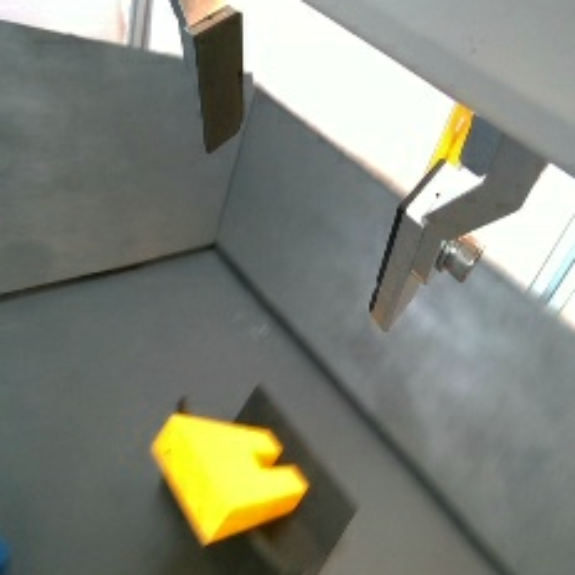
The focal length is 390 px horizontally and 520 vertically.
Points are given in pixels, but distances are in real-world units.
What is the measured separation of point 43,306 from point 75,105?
173 mm

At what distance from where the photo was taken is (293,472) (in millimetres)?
332

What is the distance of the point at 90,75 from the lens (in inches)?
17.20

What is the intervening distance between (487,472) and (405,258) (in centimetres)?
36.8

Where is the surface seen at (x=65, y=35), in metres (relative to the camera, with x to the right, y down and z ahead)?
(-0.249, -0.212, 0.420)

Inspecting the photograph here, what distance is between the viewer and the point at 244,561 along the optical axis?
10.00 inches

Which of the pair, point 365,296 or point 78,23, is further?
point 78,23

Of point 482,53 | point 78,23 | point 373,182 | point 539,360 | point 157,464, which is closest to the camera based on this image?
point 482,53

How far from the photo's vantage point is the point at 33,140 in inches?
15.27

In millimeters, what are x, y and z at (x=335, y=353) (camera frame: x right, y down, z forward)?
(58, 60, 473)

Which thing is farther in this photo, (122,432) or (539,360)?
(539,360)

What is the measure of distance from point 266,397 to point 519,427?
0.878 ft

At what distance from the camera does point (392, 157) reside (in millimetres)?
612

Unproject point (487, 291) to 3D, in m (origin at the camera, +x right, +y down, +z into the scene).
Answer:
(0.234, 0.003, 0.463)

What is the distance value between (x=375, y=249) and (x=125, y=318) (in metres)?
0.31

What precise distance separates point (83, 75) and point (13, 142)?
10.1 centimetres

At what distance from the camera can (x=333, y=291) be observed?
1.640 feet

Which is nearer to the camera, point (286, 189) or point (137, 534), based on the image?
point (137, 534)

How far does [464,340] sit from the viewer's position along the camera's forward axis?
45.0 centimetres

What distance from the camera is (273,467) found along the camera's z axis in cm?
34.4

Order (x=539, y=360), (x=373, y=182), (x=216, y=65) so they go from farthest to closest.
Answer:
1. (x=373, y=182)
2. (x=539, y=360)
3. (x=216, y=65)

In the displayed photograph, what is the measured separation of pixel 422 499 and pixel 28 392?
0.38 meters

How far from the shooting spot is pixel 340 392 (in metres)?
0.46
